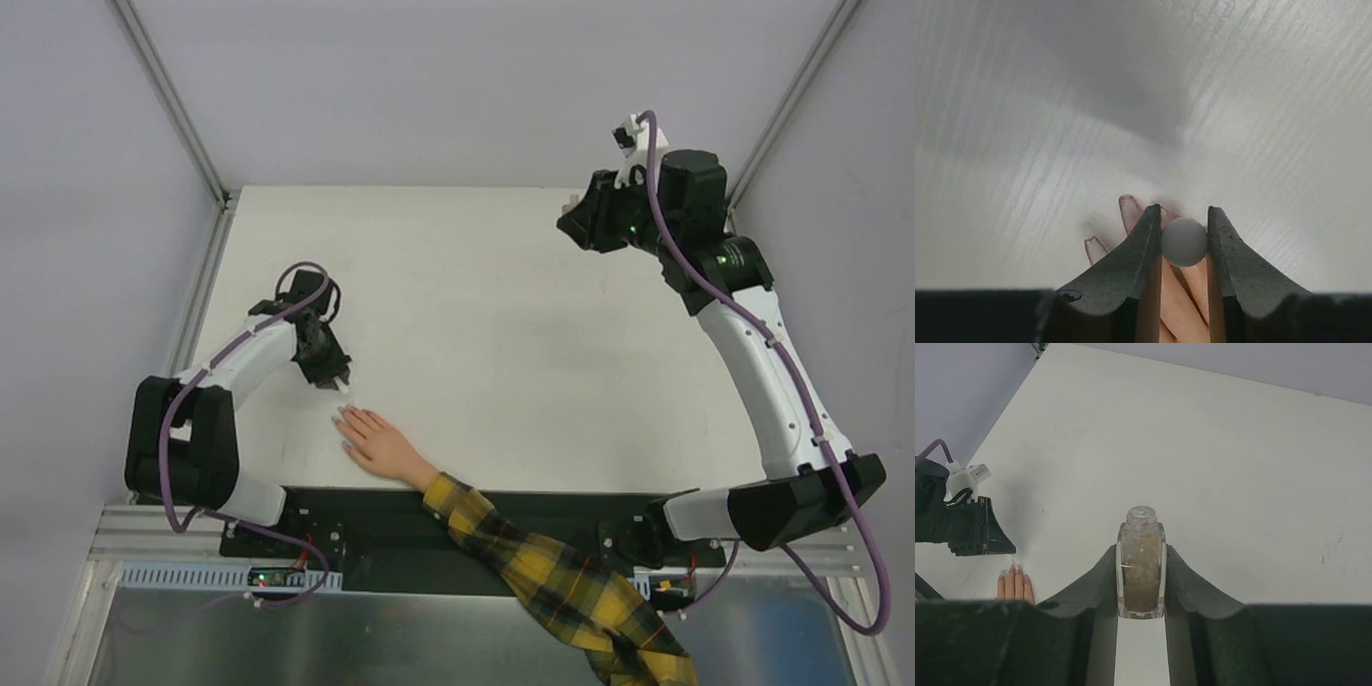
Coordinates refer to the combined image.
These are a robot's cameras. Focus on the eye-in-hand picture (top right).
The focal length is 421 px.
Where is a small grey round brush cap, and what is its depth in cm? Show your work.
Position in the image: (1186, 242)
Edges: (1183, 218), (1183, 267)
Size in the image = 267 - 218 = 49 px
Real size ≈ 1.5 cm
Depth = focal length · real size / size in the image = 421 · 1.5 / 49 = 12.9 cm
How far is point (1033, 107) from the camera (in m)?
0.148
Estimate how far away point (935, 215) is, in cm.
17.2
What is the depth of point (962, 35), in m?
0.129
